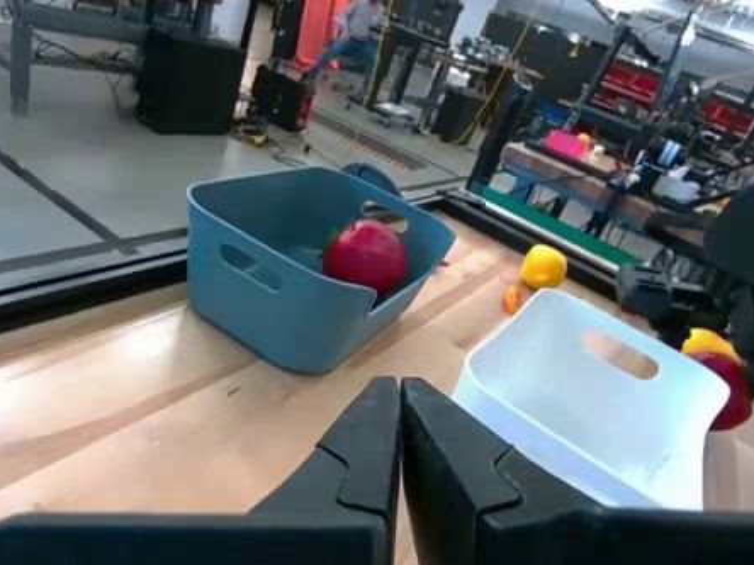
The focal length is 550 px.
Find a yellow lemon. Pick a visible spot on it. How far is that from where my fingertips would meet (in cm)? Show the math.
Where the fingertips would meet: pixel (404, 406), depth ~ 11.0 cm
Yellow lemon: pixel (544, 268), depth ~ 62.4 cm
Ahead = object depth - fingertip depth = 62.4 - 11.0 = 51.4 cm
Right of the fingertips ~ 20.6 cm
Down from the fingertips ~ -6.6 cm
Straight-line distance = sqrt(ahead**2 + right**2 + down**2) = sqrt(51.4**2 + 20.6**2 + (-6.6)**2) = 55.8 cm
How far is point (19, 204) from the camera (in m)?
2.227
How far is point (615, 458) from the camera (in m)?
0.381
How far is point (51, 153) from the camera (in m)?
2.739
